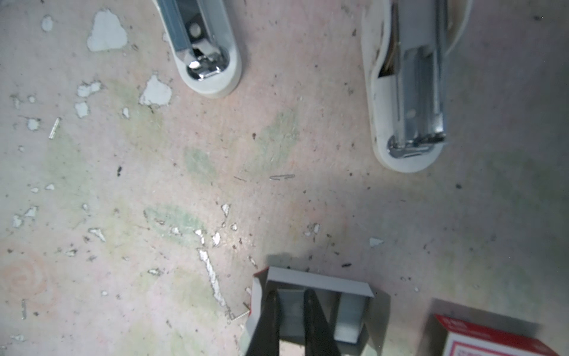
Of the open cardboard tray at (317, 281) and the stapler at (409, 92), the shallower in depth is the stapler.
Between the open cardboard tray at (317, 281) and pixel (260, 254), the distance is 0.031 m.
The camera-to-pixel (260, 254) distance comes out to 0.105 m.
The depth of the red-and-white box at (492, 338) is 0.091 m.
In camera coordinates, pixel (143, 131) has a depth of 0.102 m.
